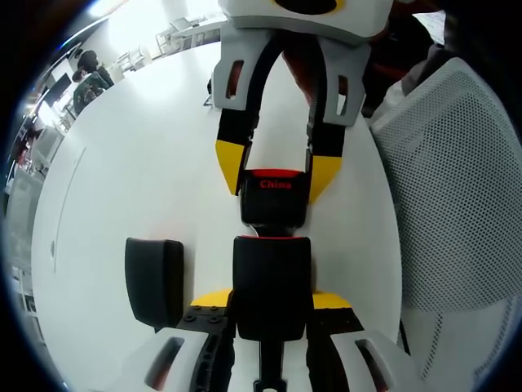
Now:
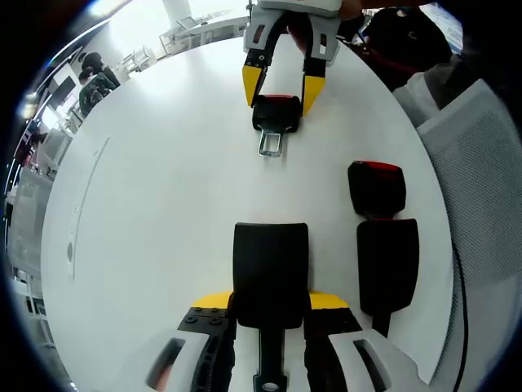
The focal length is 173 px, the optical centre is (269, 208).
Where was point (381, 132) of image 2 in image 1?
hidden
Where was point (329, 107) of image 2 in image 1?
hidden
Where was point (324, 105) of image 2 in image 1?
hidden
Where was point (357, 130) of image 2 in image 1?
[280, 130]
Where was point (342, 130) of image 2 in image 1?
[261, 131]
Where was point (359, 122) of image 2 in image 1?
[286, 120]
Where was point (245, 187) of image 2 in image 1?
[156, 196]
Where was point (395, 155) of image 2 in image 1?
hidden
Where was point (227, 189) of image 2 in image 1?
[144, 198]
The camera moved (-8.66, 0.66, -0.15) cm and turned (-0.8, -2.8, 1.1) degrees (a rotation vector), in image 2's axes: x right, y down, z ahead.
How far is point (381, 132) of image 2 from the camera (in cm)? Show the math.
In image 1: hidden, so can't triangulate
Estimated depth ≈ 17.0 cm
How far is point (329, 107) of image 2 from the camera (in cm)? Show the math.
In image 1: hidden, so can't triangulate
Estimated depth ≈ 18.6 cm
